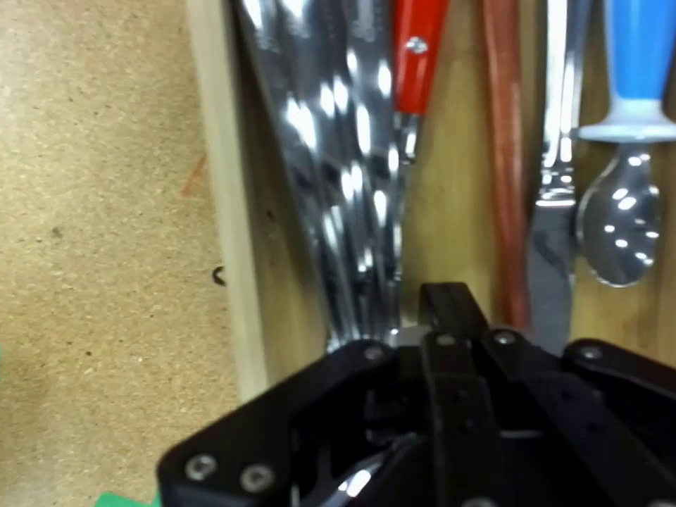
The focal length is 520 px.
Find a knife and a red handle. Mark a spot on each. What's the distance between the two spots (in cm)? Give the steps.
Knife: pixel (550, 241), depth: about 16.0 cm
Red handle: pixel (419, 64), depth: about 14.6 cm
Gap in the image plane: about 6.5 cm
Depth gap = 16.0 - 14.6 = 1.4 cm
Distance = sqrt(gap in the image plane^2 + depth gap^2) = sqrt(6.5^2 + 1.4^2) = 6.6 cm
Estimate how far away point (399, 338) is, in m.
0.160
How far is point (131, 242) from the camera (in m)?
0.282
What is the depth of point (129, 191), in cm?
27.7
